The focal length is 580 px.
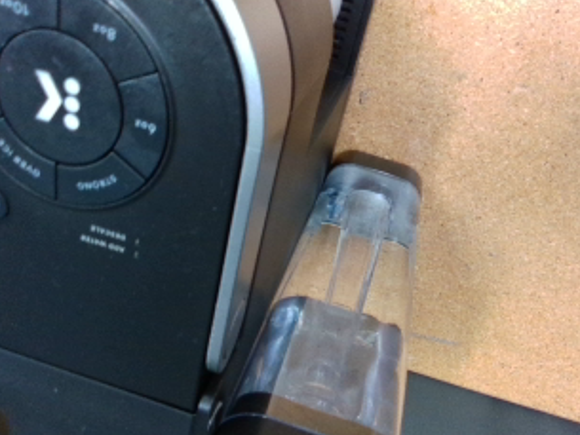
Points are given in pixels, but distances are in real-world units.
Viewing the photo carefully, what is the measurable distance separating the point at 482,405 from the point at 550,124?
0.919 ft

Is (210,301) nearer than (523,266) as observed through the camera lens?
Yes

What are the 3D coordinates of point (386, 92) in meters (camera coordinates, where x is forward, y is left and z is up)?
(0.454, -0.076, 0.098)

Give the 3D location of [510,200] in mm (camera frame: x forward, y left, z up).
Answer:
(471, -180, 14)

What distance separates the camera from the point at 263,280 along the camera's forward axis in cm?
25.1

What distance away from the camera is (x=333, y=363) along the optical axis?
27.7 cm

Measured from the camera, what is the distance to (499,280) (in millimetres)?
508

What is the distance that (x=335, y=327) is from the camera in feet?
0.998

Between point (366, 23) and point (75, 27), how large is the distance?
11.37 inches

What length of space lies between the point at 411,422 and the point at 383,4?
1.181 ft

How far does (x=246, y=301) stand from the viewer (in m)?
0.222

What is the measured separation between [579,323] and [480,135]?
0.198m

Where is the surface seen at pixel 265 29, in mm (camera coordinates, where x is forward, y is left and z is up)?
(159, 7, 51)

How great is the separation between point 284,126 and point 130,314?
0.083 m

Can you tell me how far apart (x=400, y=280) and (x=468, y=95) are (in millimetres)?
166

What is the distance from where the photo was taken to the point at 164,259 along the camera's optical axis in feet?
0.611

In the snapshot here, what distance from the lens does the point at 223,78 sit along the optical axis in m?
0.153

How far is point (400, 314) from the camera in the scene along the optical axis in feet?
1.083

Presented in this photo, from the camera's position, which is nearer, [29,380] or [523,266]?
[29,380]

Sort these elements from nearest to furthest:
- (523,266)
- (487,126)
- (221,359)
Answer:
(221,359), (487,126), (523,266)

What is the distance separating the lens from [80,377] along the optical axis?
0.727 feet

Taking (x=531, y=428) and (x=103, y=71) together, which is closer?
(x=103, y=71)

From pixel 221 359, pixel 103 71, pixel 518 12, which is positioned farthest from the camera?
pixel 518 12
